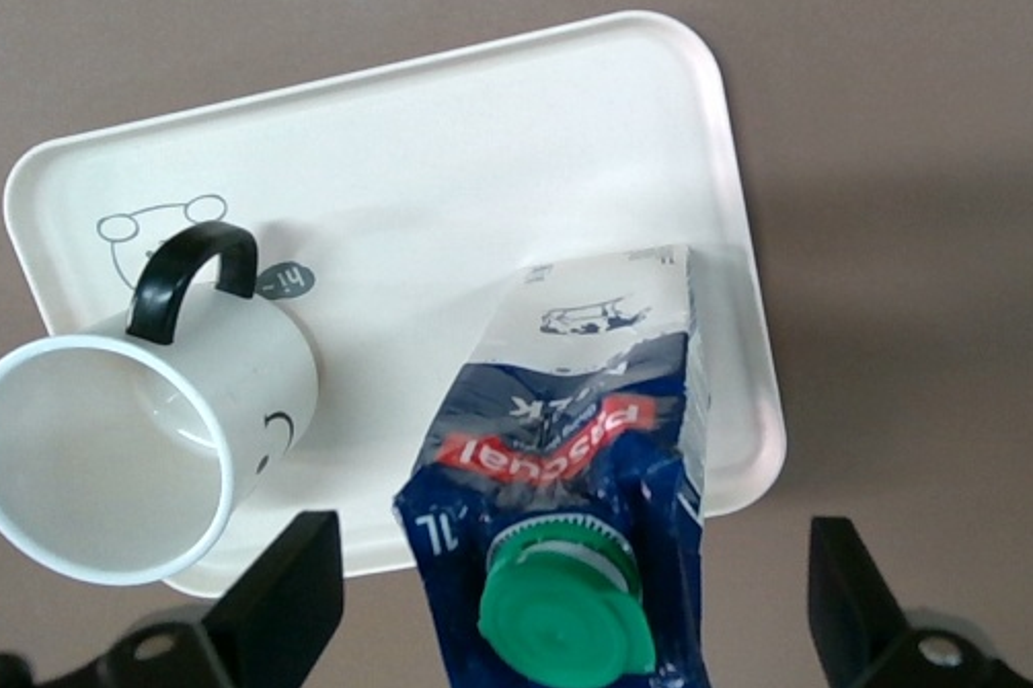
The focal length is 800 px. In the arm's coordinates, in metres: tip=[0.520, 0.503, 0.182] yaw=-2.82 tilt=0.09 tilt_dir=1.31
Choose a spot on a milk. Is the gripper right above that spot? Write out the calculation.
Milk: pixel (574, 524)
Going straight down, the gripper lands at: (583, 536)
Gap right in the picture ≈ -0.001 m
Gap up in the picture ≈ 0.007 m
Picture right, in the arm's axes = (cos(yaw), sin(yaw)) = (cos(-2.82), sin(-2.82)) = (-0.949, -0.316)
Picture up, in the arm's axes = (-sin(yaw), cos(yaw)) = (0.316, -0.949)
Move = gap right × picture right + gap up × picture up = -0.001 × (-0.949, -0.316) + 0.007 × (0.316, -0.949) = (0.003, -0.006) m
New position = tip + move = (0.520, 0.503) + (0.003, -0.006) = (0.523, 0.497) m
Distance to move = √(0.003² + (-0.006)²) = 0.007 m
Lined up (within 0.02 m)? 0.007 < 0.02, so yes
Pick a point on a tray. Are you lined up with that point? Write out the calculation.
Tray: pixel (467, 163)
Going straight down, the gripper lands at: (583, 536)
Gap right in the picture ≈ -0.067 m
Gap up in the picture ≈ 0.061 m
Picture right, in the arm's axes = (cos(yaw), sin(yaw)) = (cos(-2.82), sin(-2.82)) = (-0.949, -0.316)
Picture up, in the arm's axes = (-sin(yaw), cos(yaw)) = (0.316, -0.949)
Move = gap right × picture right + gap up × picture up = -0.067 × (-0.949, -0.316) + 0.061 × (0.316, -0.949) = (0.083, -0.037) m
New position = tip + move = (0.520, 0.503) + (0.083, -0.037) = (0.603, 0.466) m
Distance to move = √(0.083² + (-0.037)²) = 0.091 m
Lined up (within 0.02 m)? 0.091 ≥ 0.02, so no
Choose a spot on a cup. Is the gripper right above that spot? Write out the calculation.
Cup: pixel (148, 440)
Going straight down, the gripper lands at: (583, 536)
Gap right in the picture ≈ -0.211 m
Gap up in the picture ≈ -0.058 m, after correcting for the viewing angle (in raw pixels, the point is above the landing spot)
Picture right, in the arm's axes = (cos(yaw), sin(yaw)) = (cos(-2.82), sin(-2.82)) = (-0.949, -0.316)
Picture up, in the arm's axes = (-sin(yaw), cos(yaw)) = (0.316, -0.949)
Move = gap right × picture right + gap up × picture up = -0.211 × (-0.949, -0.316) + (-0.058) × (0.316, -0.949) = (0.182, 0.122) m
New position = tip + move = (0.520, 0.503) + (0.182, 0.122) = (0.702, 0.625) m
Distance to move = √(0.182² + 0.122²) = 0.219 m
Lined up (within 0.02 m)? 0.219 ≥ 0.02, so no
